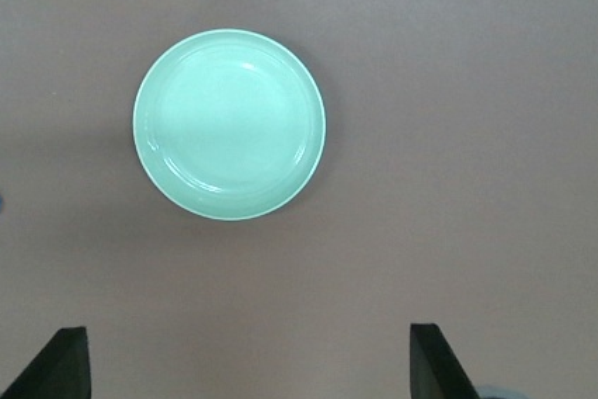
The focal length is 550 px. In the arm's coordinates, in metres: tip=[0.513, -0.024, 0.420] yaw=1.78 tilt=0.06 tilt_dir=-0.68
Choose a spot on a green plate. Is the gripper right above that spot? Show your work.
Green plate: pixel (228, 113)
Going straight down, the gripper lands at: (288, 133)
Gap right in the picture ~ -0.063 m
Gap up in the picture ~ 0.023 m
Picture right, in the arm's axes = (cos(yaw), sin(yaw)) = (cos(1.78), sin(1.78)) = (-0.208, 0.978)
Picture up, in the arm's axes = (-sin(yaw), cos(yaw)) = (-0.978, -0.208)
Move = gap right * picture right + gap up * picture up = -0.063 * (-0.208, 0.978) + 0.023 * (-0.978, -0.208) = (-0.009, -0.066) m
Target = tip + move = (0.513, -0.024) + (-0.009, -0.066) = (0.504, -0.090) m
Distance to move = sqrt((-0.009)**2 + (-0.066)**2) = 0.067 m
Lined up (within 0.02 m)? 0.067 >= 0.02, so no
